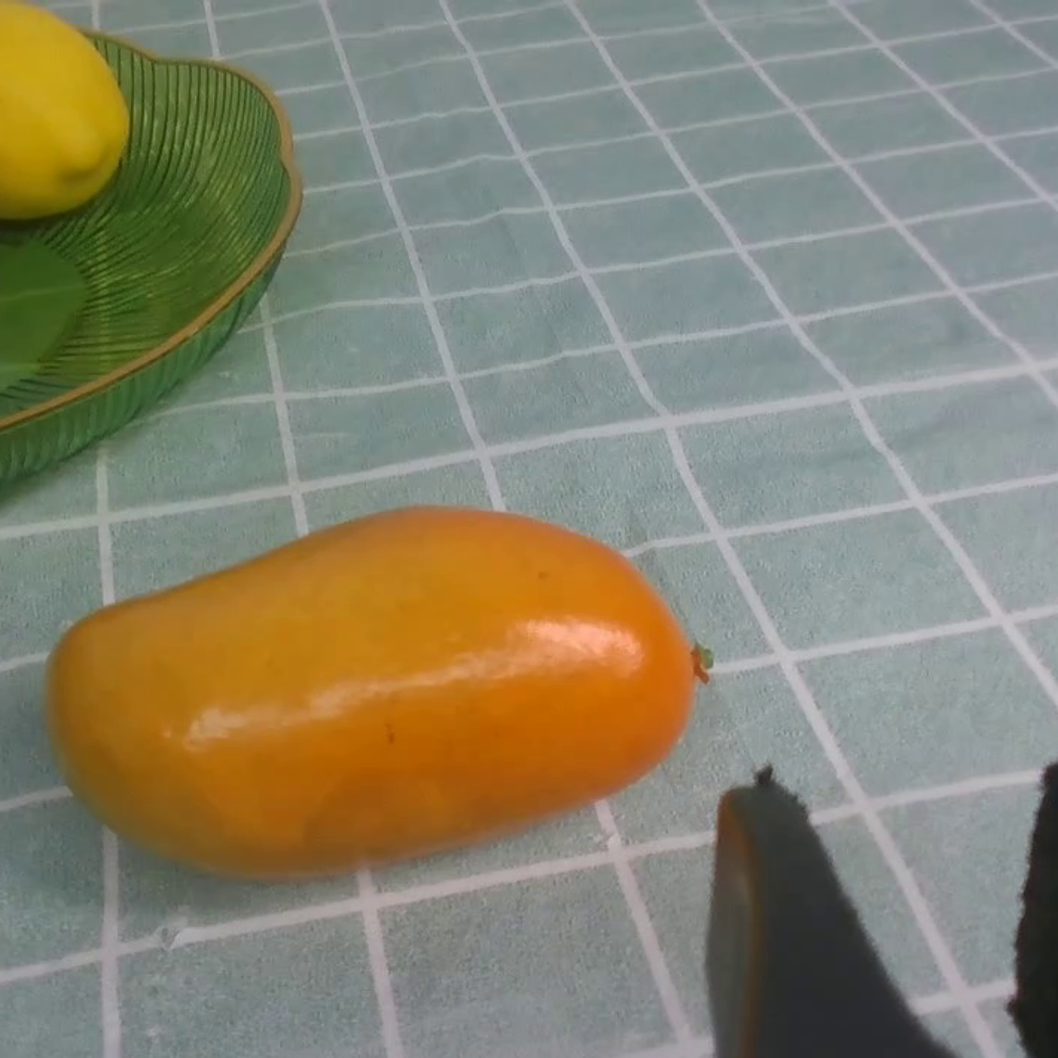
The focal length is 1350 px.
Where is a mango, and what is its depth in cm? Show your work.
Position in the image: (331, 712)
Edge pixels: (66, 781), (668, 609)
Size in the image = √((668 - 66)² + (781 - 609)²) = 626 px
Physical size ≈ 11.2 cm
Depth = focal length × physical size / size in the image = 1350 × 11.2 / 626 = 24.2 cm
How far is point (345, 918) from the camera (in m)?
0.25
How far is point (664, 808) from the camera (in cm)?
25.7
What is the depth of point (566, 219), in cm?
42.6
